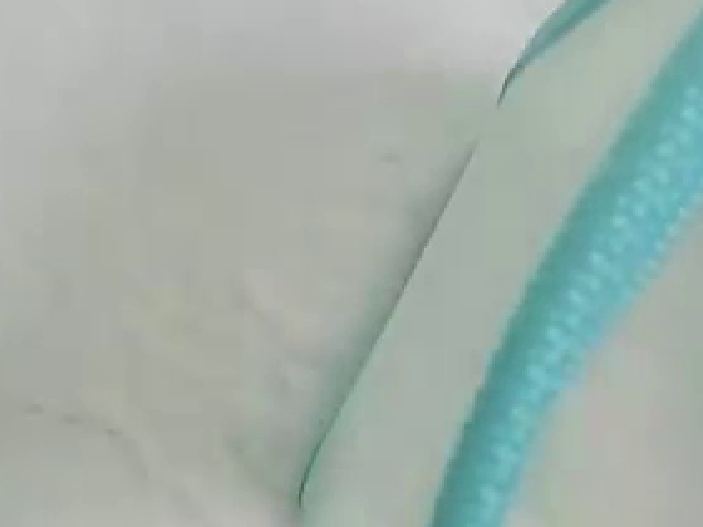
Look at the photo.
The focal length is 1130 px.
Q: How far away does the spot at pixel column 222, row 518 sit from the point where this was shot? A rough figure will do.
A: Around 12 in
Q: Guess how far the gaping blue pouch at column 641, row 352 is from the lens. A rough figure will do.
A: Around 12 in
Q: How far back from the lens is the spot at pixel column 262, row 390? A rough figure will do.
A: Around 12 in
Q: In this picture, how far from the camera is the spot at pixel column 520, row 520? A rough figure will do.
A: Around 11 in
